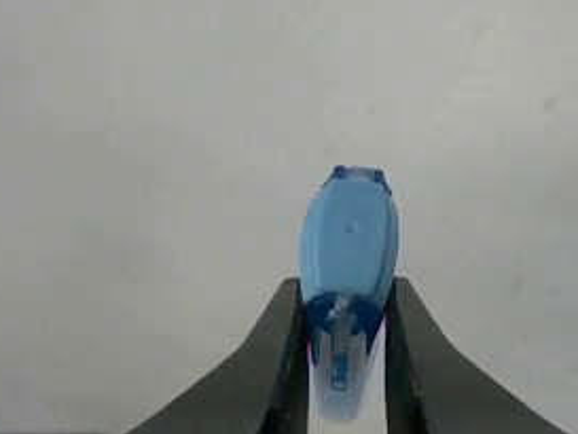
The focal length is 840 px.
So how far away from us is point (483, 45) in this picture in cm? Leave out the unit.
30.2

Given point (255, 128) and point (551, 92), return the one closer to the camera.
point (551, 92)

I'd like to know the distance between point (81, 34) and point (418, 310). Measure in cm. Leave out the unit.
38.8

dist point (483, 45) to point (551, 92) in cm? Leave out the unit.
3.3

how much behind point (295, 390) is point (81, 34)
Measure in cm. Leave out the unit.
37.6

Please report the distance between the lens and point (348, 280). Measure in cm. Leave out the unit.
13.1

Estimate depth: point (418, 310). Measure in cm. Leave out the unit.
12.7

